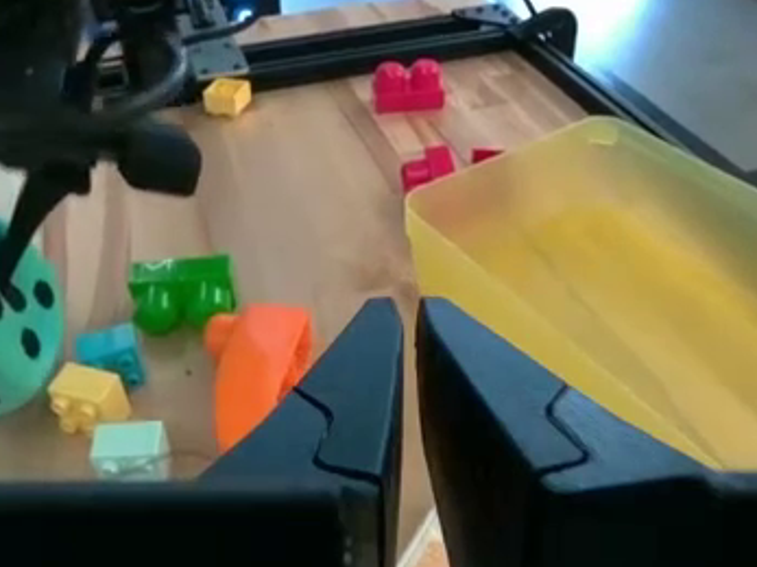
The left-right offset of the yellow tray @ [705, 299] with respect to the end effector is two hundred eleven millimetres to the right.
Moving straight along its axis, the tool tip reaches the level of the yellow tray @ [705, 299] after three hundred three millimetres.
